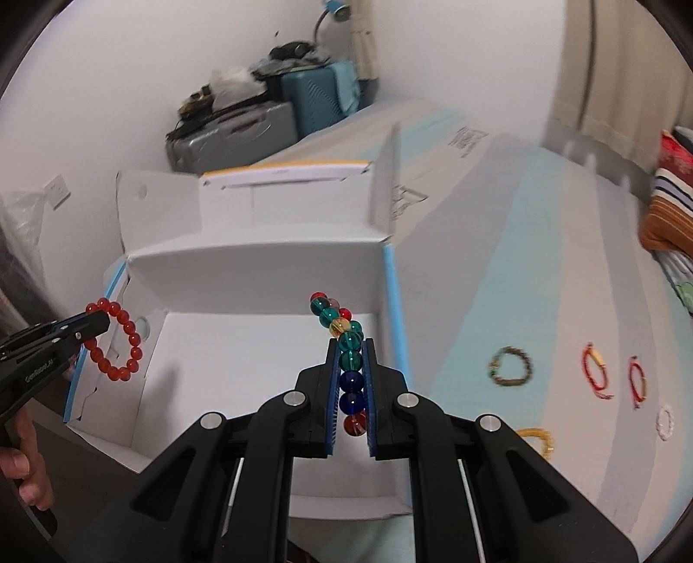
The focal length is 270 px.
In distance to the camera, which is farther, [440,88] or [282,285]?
[440,88]

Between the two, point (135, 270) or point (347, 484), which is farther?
point (135, 270)

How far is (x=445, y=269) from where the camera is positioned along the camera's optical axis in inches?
15.70

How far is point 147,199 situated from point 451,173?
2.277 feet

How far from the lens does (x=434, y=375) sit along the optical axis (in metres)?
0.283

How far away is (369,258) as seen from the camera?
0.271 meters

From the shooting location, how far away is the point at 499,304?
13.71 inches

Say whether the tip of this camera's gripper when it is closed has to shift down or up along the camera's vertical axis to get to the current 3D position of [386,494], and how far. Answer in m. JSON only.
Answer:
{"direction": "down", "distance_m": 0.170}

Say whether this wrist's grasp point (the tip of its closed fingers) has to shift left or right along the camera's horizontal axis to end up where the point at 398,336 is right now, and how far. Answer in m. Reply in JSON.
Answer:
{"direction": "right", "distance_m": 0.032}

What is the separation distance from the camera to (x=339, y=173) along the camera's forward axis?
45.0 cm

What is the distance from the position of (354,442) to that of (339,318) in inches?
7.15

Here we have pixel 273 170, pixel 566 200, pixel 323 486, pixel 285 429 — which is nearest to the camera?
pixel 285 429

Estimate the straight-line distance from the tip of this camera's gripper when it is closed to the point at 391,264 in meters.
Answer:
0.123

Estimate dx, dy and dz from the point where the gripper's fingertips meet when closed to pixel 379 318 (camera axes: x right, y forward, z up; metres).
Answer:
(0.031, 0.206, -0.009)

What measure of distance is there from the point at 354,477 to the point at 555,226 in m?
0.645

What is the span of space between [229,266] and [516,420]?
0.372 metres

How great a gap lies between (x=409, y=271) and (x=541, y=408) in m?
0.272

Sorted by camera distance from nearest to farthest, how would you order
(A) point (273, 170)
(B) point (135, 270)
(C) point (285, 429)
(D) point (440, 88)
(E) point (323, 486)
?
(C) point (285, 429), (E) point (323, 486), (B) point (135, 270), (A) point (273, 170), (D) point (440, 88)

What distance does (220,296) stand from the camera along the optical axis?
31.5cm

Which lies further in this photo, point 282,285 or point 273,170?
point 273,170

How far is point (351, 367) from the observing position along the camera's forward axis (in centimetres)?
10.5

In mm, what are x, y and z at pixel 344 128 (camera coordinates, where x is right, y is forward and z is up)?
(-34, 826, 539)

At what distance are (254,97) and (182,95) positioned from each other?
290 mm

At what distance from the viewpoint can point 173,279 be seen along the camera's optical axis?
288 millimetres

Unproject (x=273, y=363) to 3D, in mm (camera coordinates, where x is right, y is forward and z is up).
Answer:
(-95, 297, -96)

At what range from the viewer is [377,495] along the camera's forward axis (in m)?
0.198

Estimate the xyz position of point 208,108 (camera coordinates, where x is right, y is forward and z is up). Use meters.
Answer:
(-0.486, 0.653, 0.582)
